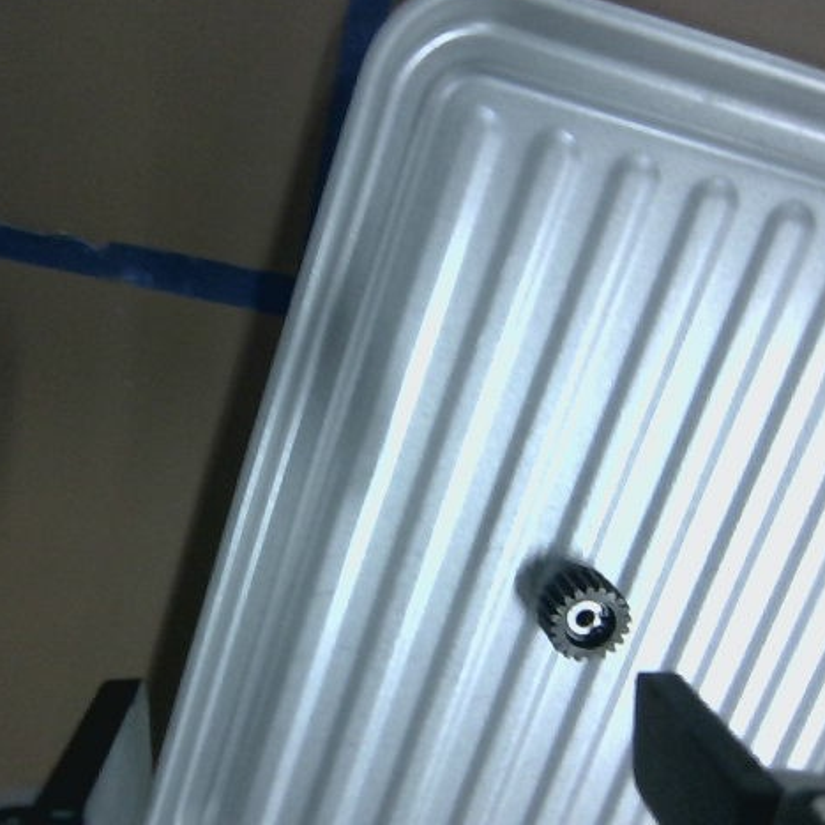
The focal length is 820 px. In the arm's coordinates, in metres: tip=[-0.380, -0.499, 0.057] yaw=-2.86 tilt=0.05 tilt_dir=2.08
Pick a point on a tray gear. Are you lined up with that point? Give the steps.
Tray gear: pixel (583, 617)
Going straight down, the gripper lands at: (369, 590)
Offset right in the picture ~ 0.055 m
Offset up in the picture ~ -0.007 m
Picture right, in the arm's axes = (cos(yaw), sin(yaw)) = (cos(-2.86), sin(-2.86)) = (-0.961, -0.278)
Picture up, in the arm's axes = (-sin(yaw), cos(yaw)) = (0.278, -0.961)
Move = offset right * picture right + offset up * picture up = 0.055 * (-0.961, -0.278) + (-0.007) * (0.278, -0.961) = (-0.055, -0.009) m
Goal = tip + move = (-0.380, -0.499) + (-0.055, -0.009) = (-0.435, -0.508) m
Distance to move = sqrt((-0.055)**2 + (-0.009)**2) = 0.056 m
Lined up (within 0.02 m)? 0.056 >= 0.02, so no
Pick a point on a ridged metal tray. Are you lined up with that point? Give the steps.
Ridged metal tray: pixel (463, 333)
Going straight down, the gripper lands at: (369, 590)
Offset right in the picture ~ 0.025 m
Offset up in the picture ~ 0.067 m
Picture right, in the arm's axes = (cos(yaw), sin(yaw)) = (cos(-2.86), sin(-2.86)) = (-0.961, -0.278)
Picture up, in the arm's axes = (-sin(yaw), cos(yaw)) = (0.278, -0.961)
Move = offset right * picture right + offset up * picture up = 0.025 * (-0.961, -0.278) + 0.067 * (0.278, -0.961) = (-0.005, -0.071) m
Goal = tip + move = (-0.380, -0.499) + (-0.005, -0.071) = (-0.385, -0.570) m
Distance to move = sqrt((-0.005)**2 + (-0.071)**2) = 0.071 m
Lined up (within 0.02 m)? 0.071 >= 0.02, so no
